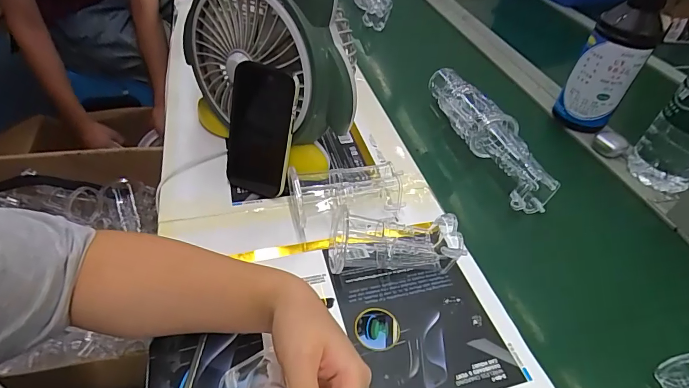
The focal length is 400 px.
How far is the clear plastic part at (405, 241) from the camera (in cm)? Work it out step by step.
Edge pixels: (329, 239), (463, 239)
Actual size: about 14.3 cm
Apparent size = 463 - 329 = 134 px
Distance from the camera = focal length * actual size / apparent size = 400 * 14.3 / 134 = 42.7 cm
